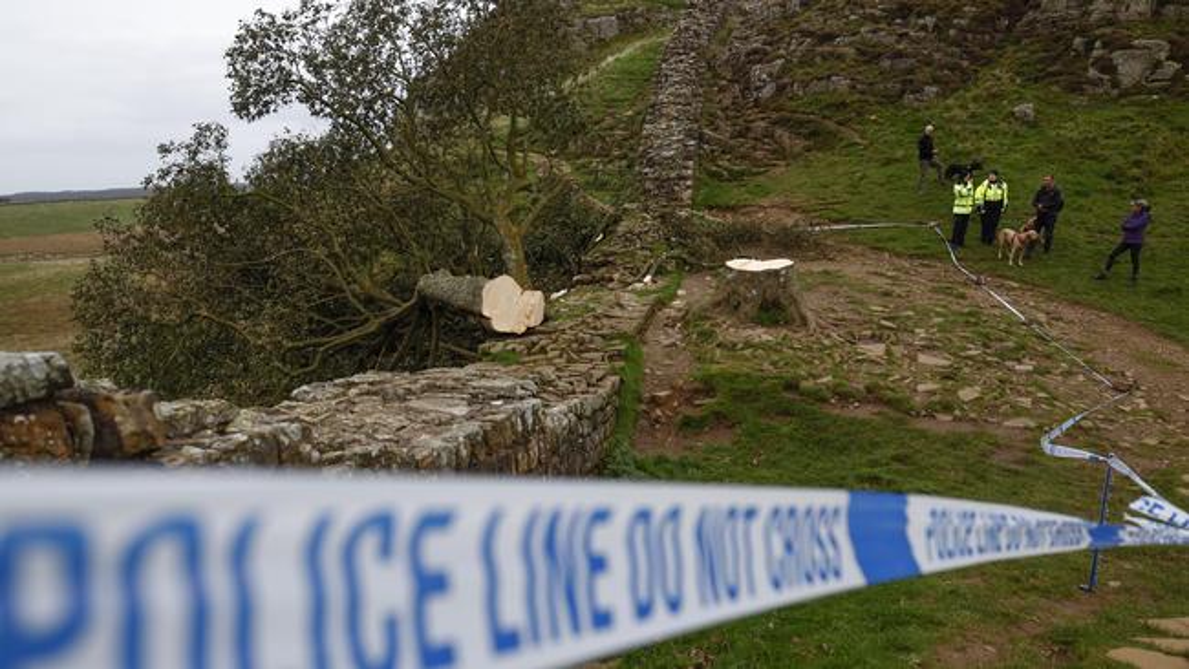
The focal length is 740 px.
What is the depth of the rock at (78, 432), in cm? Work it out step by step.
Endpoints: (69, 400), (88, 460)
Actual size ≈ 31.1 cm
Size in the image = sqrt((88 - 69)^2 + (460 - 400)^2) = 63 px
Distance from the camera = focal length * actual size / size in the image = 740 * 31.1 / 63 = 365.3 cm
